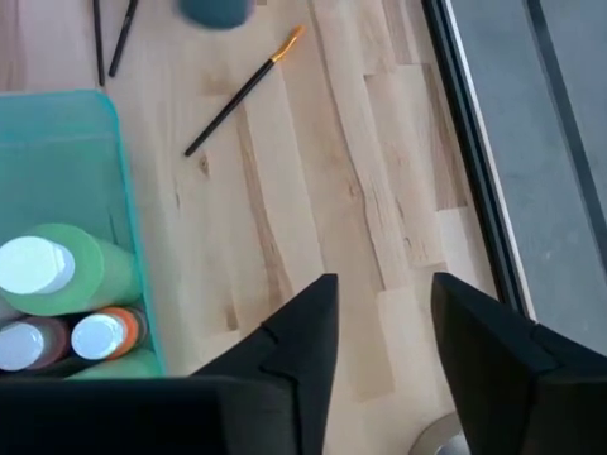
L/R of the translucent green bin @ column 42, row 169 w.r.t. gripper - left
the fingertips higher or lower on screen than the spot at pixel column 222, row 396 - higher
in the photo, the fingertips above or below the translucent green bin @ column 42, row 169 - below
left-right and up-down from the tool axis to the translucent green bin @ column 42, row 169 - 274 mm left / 22 mm down
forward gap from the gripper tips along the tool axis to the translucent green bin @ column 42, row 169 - 241 mm
